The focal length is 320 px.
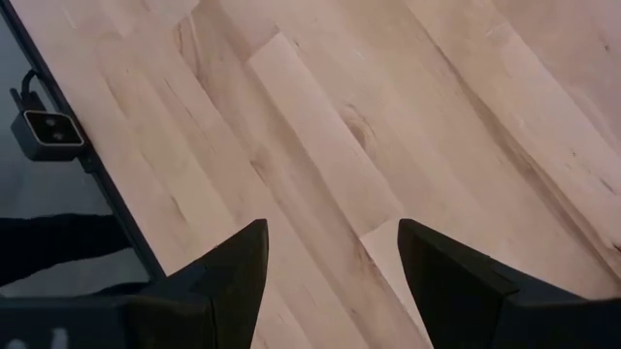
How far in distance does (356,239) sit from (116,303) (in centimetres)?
24.4

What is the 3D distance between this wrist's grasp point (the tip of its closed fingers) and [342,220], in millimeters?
162

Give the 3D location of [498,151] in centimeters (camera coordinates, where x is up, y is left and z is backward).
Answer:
(1.9, -14.2, -23.2)

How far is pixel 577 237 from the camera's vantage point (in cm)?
22.0

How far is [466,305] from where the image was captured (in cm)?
6.9

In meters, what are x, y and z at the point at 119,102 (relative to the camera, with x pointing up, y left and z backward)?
(0.081, 0.201, -0.334)

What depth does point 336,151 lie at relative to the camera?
0.881 feet

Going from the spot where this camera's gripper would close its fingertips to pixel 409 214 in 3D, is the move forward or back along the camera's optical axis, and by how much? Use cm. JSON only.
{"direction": "forward", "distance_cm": 14.4}

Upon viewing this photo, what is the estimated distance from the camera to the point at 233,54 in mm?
292

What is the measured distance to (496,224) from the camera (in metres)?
0.235

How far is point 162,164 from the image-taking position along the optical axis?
0.322 metres

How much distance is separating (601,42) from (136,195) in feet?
1.367

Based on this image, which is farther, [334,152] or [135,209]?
[135,209]

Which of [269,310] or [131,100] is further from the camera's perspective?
[131,100]

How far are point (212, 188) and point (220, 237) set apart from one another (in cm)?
4.8

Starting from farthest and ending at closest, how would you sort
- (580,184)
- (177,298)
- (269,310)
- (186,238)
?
(186,238) > (269,310) > (580,184) > (177,298)

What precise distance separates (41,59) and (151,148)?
0.627ft

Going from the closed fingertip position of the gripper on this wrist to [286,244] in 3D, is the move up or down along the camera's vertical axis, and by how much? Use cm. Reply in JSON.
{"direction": "down", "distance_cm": 4.3}

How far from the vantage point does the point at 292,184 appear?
0.923ft

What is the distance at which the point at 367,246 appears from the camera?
26.4 cm

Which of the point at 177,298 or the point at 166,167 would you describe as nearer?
the point at 177,298

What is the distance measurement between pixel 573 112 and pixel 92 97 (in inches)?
17.58

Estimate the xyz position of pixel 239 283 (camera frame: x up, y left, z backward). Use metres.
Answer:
(-0.024, 0.015, -0.071)

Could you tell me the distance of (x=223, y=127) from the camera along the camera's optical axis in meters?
0.299

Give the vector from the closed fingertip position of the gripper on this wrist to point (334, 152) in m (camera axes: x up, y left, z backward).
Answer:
(0.040, -0.012, -0.160)

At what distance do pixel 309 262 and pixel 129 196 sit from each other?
20.9 cm

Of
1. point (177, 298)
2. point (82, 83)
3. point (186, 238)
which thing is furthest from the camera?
point (82, 83)
